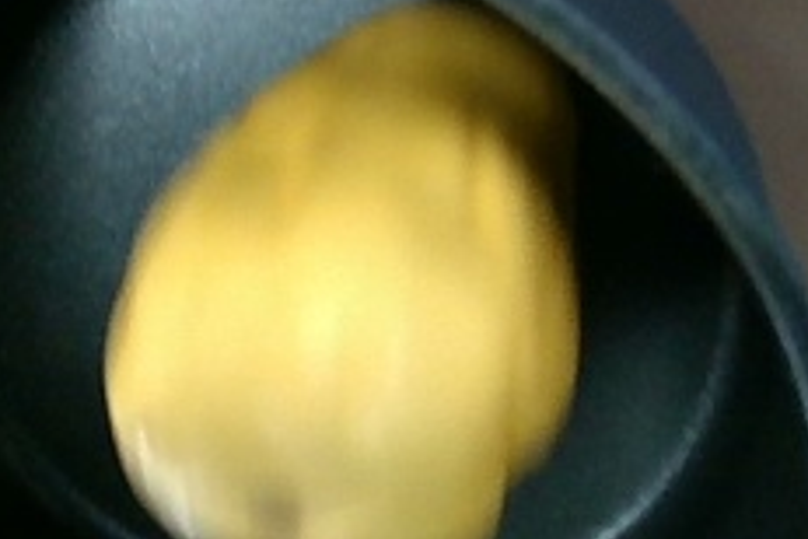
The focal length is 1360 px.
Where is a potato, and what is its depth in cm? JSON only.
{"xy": [344, 327], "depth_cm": 16.4}
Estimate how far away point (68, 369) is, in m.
0.252
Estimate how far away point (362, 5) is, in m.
0.222
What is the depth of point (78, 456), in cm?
25.7
